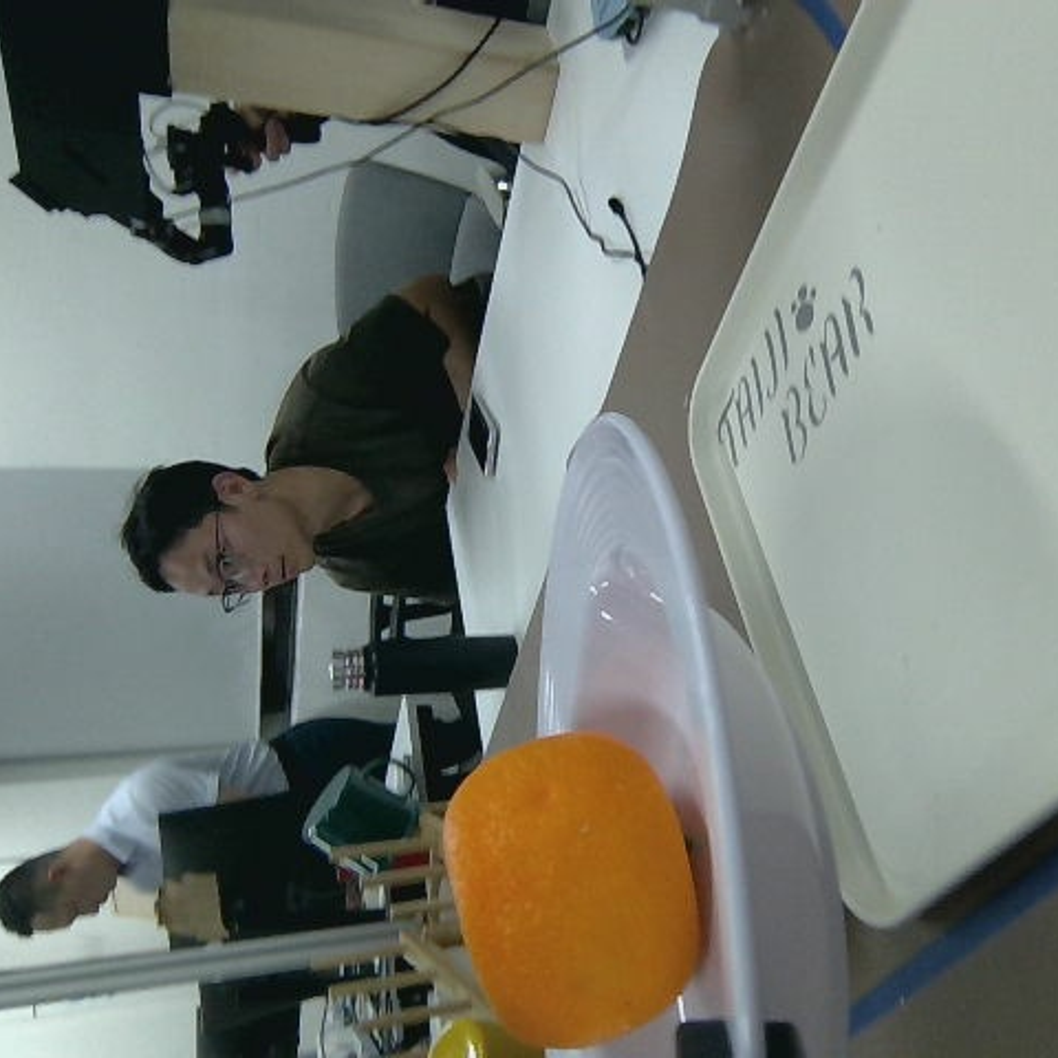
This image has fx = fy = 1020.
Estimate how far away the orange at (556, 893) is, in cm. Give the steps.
Physical span ≈ 4.7 cm
Opposite edges: (461, 918), (685, 861)
Apparent span = √((685 − 461)² + (918 − 861)²) = 231 px
Depth = focal length × physical span ÷ apparent span = 1020 × 4.7 ÷ 231 = 20.8 cm
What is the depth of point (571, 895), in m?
0.20
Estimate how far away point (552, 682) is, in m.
0.31
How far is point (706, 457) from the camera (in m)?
0.52
